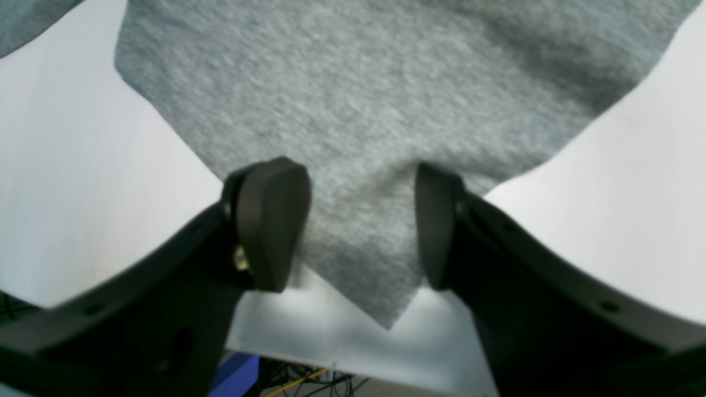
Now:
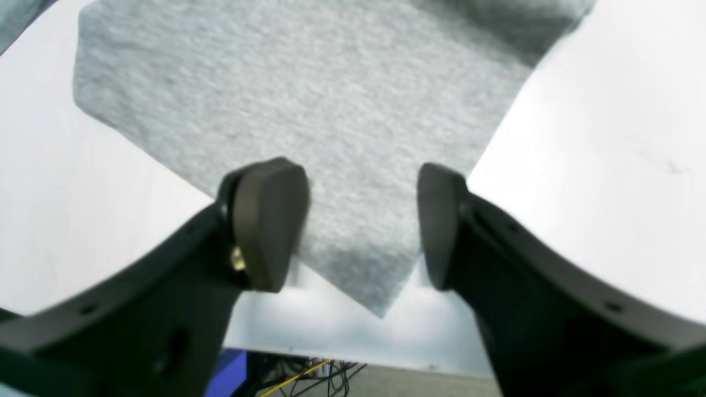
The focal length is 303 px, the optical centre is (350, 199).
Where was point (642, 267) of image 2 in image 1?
out of view
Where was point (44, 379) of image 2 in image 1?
on the gripper
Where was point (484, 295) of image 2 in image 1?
on the gripper
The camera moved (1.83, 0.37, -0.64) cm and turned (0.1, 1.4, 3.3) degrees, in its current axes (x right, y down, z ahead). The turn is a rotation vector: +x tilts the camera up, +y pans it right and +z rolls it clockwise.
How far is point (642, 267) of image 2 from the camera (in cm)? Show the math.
Match in image 1: out of view, so can't triangulate
Estimated depth ≈ 10.8 cm
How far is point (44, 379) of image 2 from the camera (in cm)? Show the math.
Match in image 1: it moves with the camera, so can't triangulate
Estimated depth ≈ 4.4 cm
